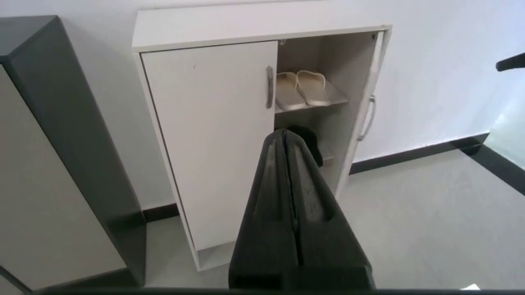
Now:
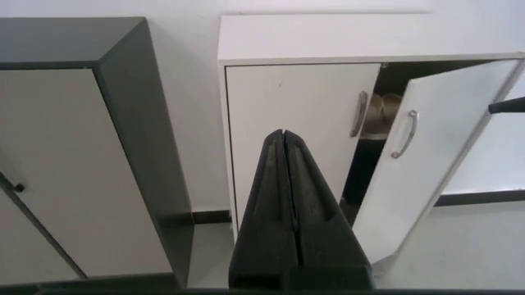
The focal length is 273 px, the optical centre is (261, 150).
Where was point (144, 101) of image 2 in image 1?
[69, 98]
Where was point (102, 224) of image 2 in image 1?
[40, 227]
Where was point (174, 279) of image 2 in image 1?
[129, 275]
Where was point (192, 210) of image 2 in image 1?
[141, 208]
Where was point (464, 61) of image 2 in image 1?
[345, 35]
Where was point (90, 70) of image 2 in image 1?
[1, 66]
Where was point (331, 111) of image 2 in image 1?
[245, 87]
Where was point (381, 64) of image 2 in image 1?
[278, 41]
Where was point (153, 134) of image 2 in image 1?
[84, 131]
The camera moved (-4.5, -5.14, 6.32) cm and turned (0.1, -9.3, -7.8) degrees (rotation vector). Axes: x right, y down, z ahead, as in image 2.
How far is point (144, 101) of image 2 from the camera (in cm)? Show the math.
Match in image 1: (69, 98)
Lens distortion: small
Without the rotation = (69, 98) rotated by (-0.1, 9.3, 7.8) degrees = (137, 83)
Disparity in y = 83 - 101 = -18 px
Pixels from centre = 83 - 150 = -67 px
Depth = (focal length * move down - pixels from centre * move ahead) / disparity = (273 * (-5.14) - (-67) * 6.32) / (-18) = (-1403.22 - (-423.44)) / (-18) = -979.78 / (-18) = 54.4 cm
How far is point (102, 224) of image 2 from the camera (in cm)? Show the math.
Match in image 1: (40, 227)
Lens distortion: small
Without the rotation = (40, 227) rotated by (-0.1, 9.3, 7.8) degrees = (98, 195)
Disparity in y = 195 - 224 = -29 px
Pixels from centre = 195 - 150 = 45 px
Depth = (focal length * move down - pixels from centre * move ahead) / disparity = (273 * (-5.14) - 45 * 6.32) / (-29) = (-1403.22 - 284.4) / (-29) = -1687.62 / (-29) = 58.2 cm
